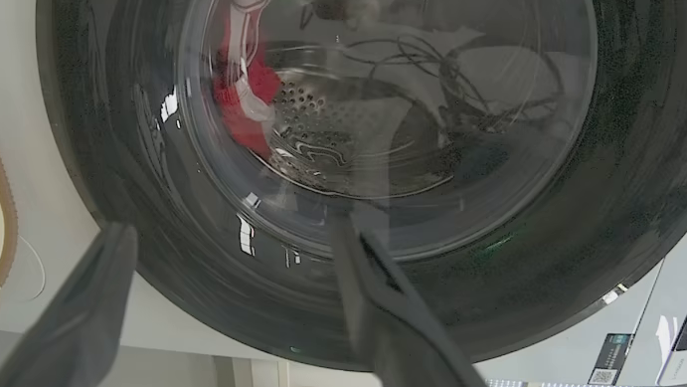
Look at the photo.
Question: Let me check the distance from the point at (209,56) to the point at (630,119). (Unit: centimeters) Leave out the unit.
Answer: 30

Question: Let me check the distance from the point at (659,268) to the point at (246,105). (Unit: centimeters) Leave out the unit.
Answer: 34

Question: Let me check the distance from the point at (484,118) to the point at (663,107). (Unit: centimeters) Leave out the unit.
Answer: 11

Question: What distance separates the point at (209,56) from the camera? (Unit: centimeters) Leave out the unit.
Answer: 37

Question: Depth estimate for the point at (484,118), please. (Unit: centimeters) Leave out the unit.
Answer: 40

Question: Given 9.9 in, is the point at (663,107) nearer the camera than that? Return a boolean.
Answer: False

